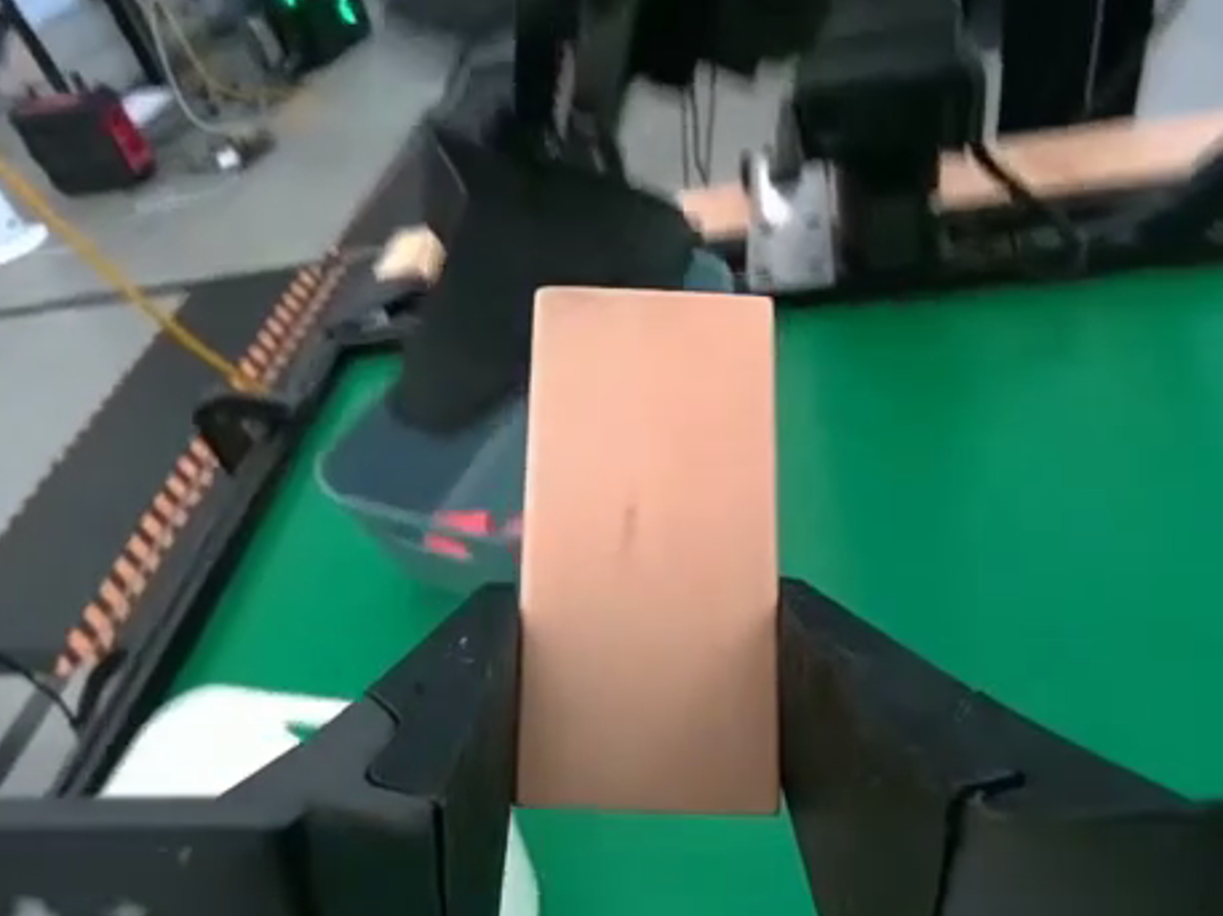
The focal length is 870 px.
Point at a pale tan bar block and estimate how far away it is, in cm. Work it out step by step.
Location: (652, 506)
Endpoints: (646, 809), (661, 291)
Size in pixels = sqrt((661 - 646)^2 + (809 - 291)^2) = 518 px
Actual size: about 5.9 cm
Distance = focal length * actual size / size in pixels = 870 * 5.9 / 518 = 9.9 cm
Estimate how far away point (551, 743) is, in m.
0.095
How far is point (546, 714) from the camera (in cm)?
9.5
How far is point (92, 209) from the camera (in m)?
3.485
